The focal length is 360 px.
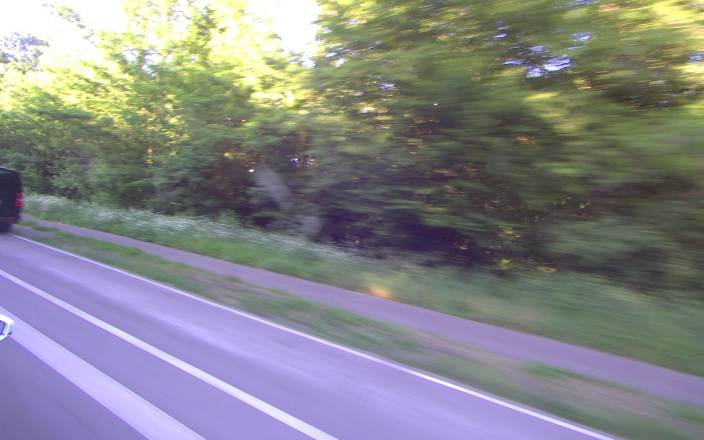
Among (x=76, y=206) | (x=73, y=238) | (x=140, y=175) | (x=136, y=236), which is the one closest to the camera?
(x=73, y=238)

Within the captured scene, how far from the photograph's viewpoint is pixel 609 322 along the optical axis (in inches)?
274

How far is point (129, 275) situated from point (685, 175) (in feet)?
41.4

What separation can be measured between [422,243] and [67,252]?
32.3ft

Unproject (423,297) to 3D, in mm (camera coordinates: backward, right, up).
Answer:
(-8884, 1718, -1589)

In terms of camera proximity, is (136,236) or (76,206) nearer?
(136,236)

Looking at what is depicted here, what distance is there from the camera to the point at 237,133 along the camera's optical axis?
15.2 metres

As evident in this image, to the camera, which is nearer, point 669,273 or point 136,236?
point 669,273

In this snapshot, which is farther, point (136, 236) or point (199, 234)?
point (136, 236)

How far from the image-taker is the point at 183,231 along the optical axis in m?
13.8

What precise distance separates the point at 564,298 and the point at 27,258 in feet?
38.4

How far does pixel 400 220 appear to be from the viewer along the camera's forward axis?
11237 millimetres

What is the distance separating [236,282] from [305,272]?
7.50 feet

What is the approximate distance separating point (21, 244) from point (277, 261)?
21.8 feet

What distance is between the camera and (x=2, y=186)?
10.4 meters

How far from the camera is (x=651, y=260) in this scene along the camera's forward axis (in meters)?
8.54

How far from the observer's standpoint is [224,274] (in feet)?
31.8

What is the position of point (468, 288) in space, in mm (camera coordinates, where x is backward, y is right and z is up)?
(-9050, 2860, -1395)

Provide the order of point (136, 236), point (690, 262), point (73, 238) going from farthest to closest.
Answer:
point (136, 236)
point (73, 238)
point (690, 262)

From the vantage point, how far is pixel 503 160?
856 centimetres

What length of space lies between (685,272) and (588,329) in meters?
3.37

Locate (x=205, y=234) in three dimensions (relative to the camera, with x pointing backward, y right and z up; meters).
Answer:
(-13.43, -5.52, -0.15)

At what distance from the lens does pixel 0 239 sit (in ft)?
32.9
